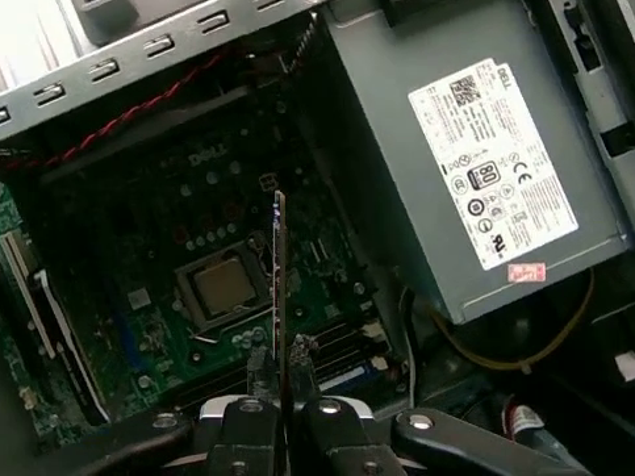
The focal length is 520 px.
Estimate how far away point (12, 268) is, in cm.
33.5
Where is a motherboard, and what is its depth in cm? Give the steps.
Location: (118, 266)
Edges: (6, 360), (346, 226)
Size in pixels = √((346 - 6)² + (360 - 226)²) = 365 px
Actual size ≈ 24.5 cm
Depth = focal length × actual size / size in pixels = 520 × 24.5 / 365 = 34.9 cm
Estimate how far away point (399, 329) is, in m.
0.354
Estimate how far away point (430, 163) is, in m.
0.208
